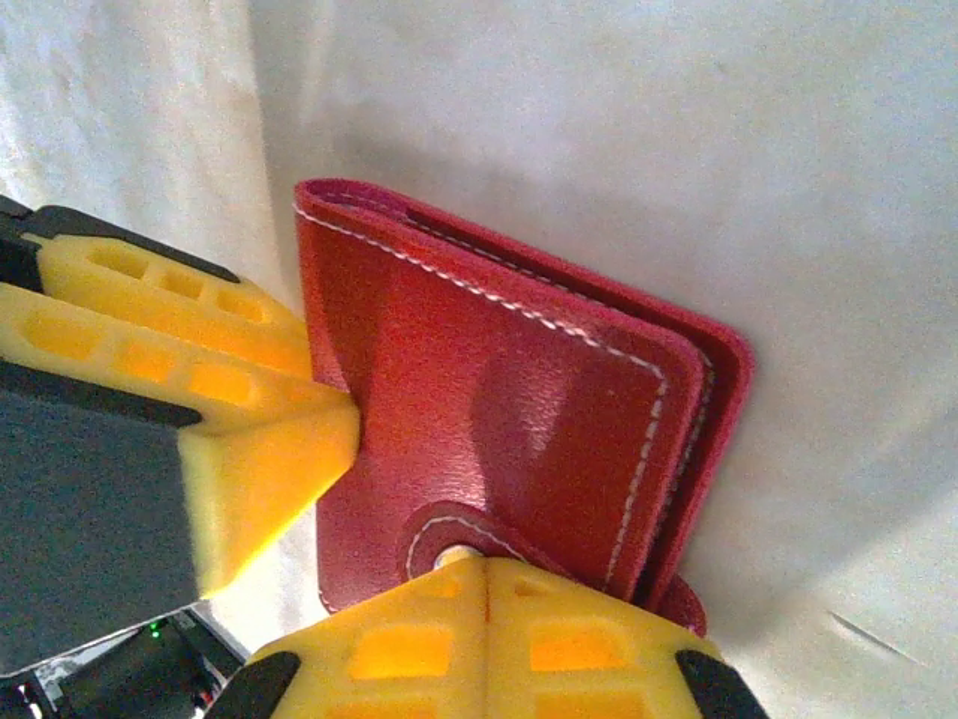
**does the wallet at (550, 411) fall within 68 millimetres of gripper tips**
Yep.

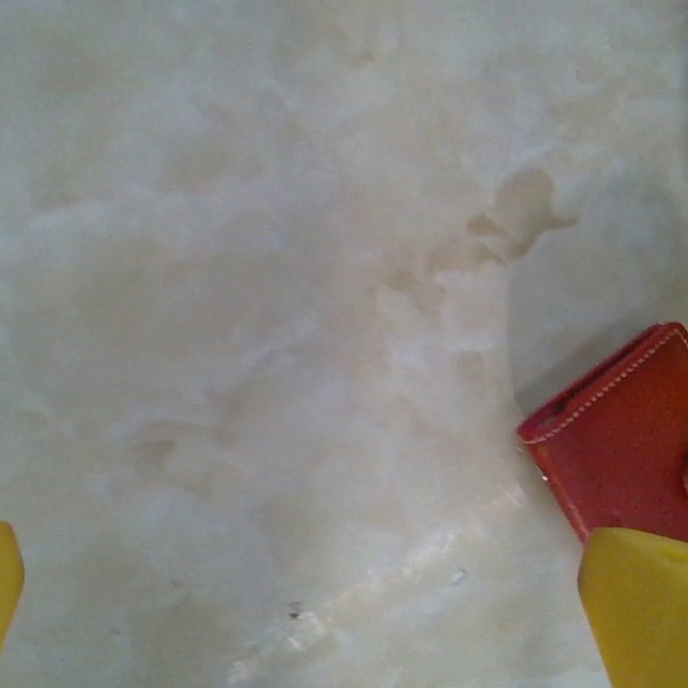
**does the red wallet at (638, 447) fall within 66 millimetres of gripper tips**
Nope.

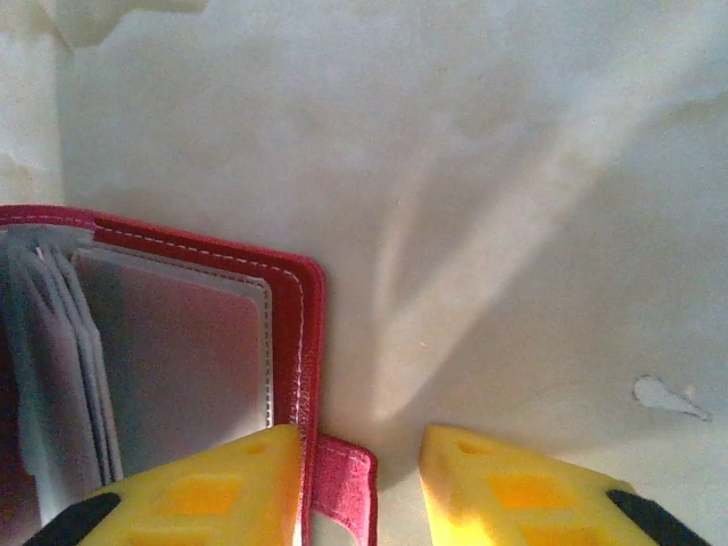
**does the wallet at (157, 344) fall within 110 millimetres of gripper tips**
Yep.

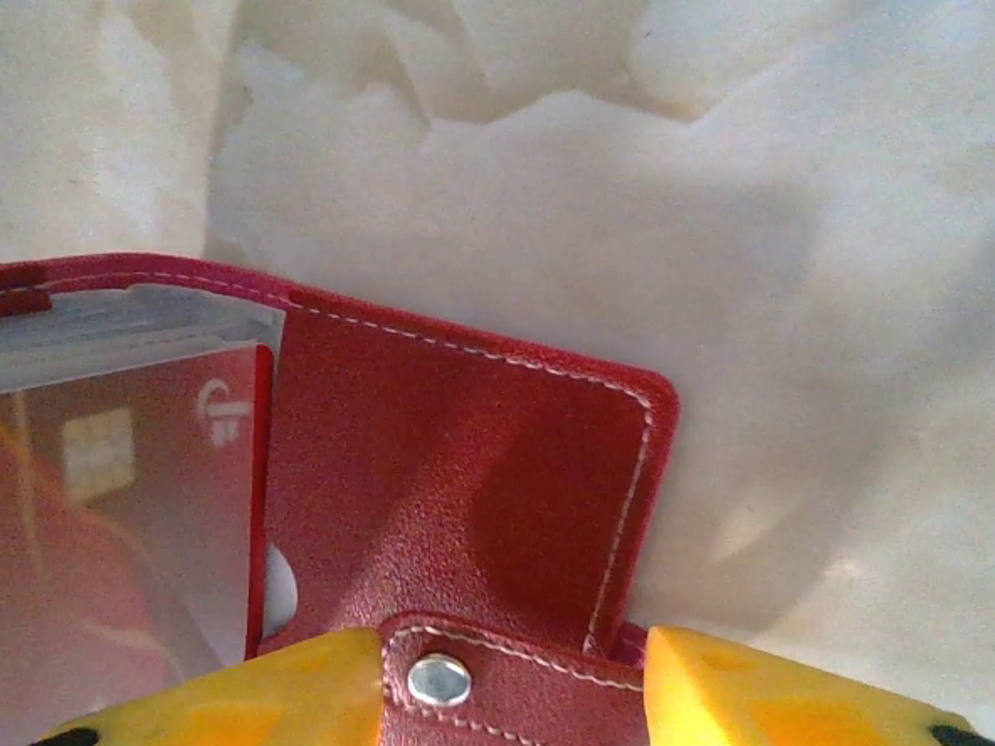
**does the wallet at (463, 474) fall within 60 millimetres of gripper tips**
Yep.

